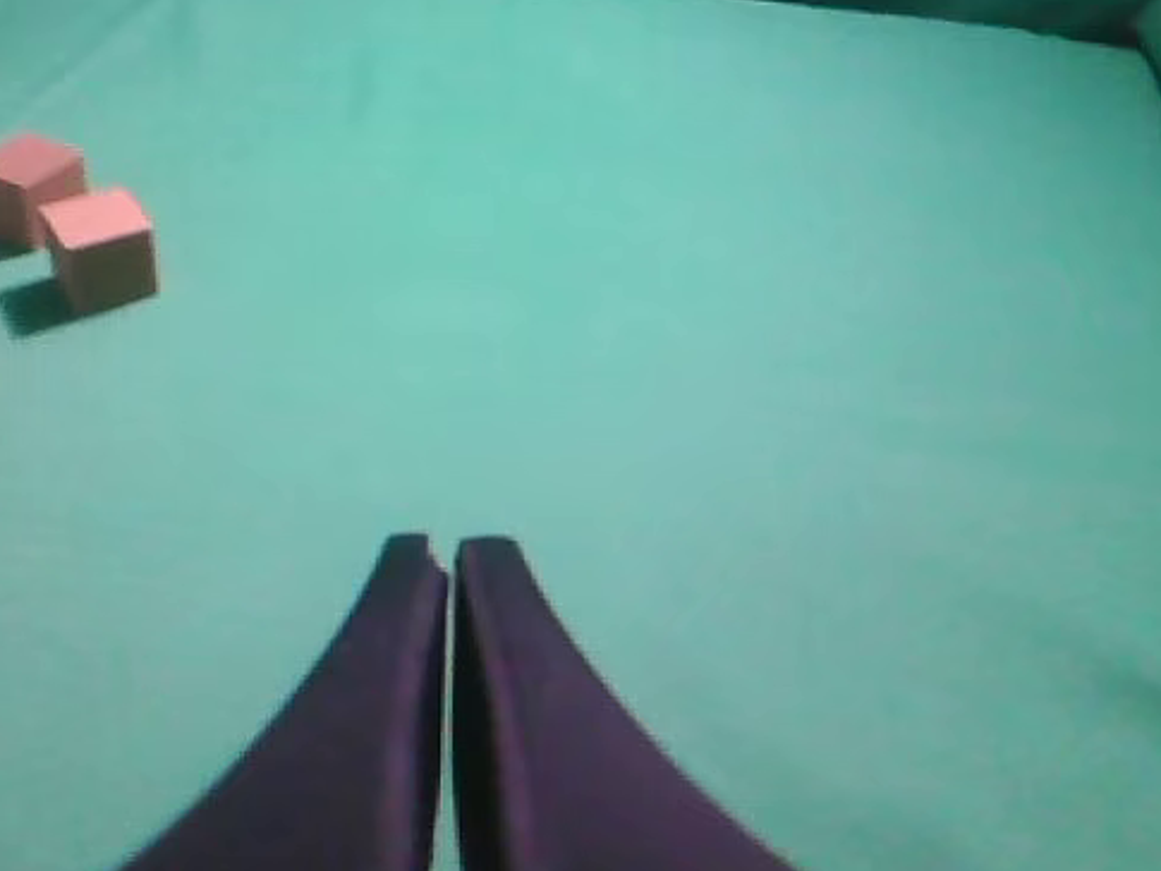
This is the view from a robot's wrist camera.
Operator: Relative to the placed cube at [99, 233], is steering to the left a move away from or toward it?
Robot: toward
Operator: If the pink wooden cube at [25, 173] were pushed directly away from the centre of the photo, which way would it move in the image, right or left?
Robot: left
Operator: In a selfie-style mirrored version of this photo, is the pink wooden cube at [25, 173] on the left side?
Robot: no
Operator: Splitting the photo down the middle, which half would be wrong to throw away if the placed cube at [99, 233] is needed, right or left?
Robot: left
